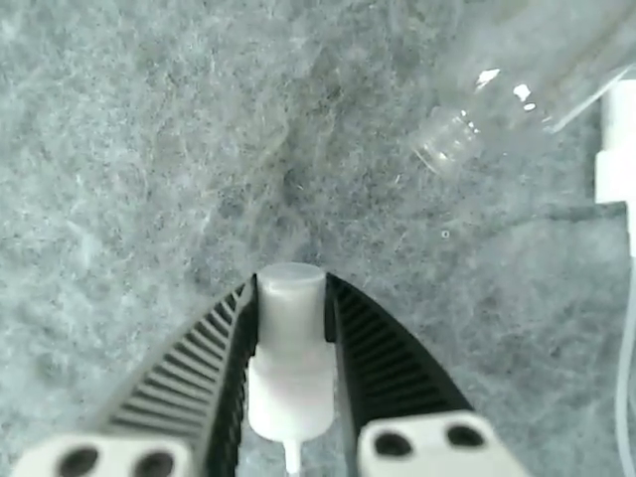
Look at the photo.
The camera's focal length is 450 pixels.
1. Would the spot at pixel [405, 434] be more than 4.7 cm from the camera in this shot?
yes
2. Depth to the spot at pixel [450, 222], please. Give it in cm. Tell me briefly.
That's 14.8 cm.
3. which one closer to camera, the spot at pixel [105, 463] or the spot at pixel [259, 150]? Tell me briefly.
The spot at pixel [105, 463] is closer to the camera.
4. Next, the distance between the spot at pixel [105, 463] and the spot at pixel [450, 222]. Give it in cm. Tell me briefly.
Just about 11.7 cm.
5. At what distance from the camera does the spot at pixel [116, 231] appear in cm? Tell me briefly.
Roughly 15.7 cm from the viewpoint.
